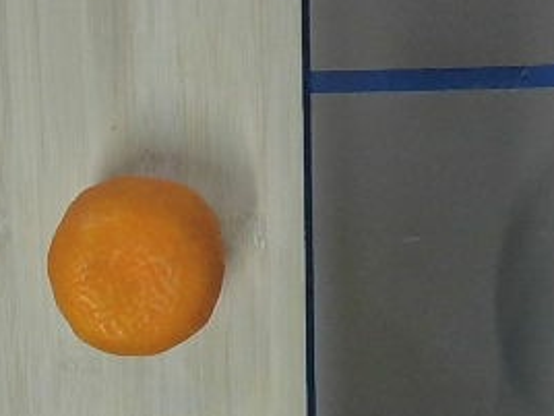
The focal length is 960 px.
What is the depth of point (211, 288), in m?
0.336
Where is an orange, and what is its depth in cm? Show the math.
Position in the image: (137, 265)
Edge pixels: (137, 176), (137, 354)
Size in the image = 354 - 176 = 178 px
Actual size ≈ 6.2 cm
Depth = focal length * actual size / size in the image = 960 * 6.2 / 178 = 33.4 cm
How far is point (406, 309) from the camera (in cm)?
40.5
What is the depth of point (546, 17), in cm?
37.8
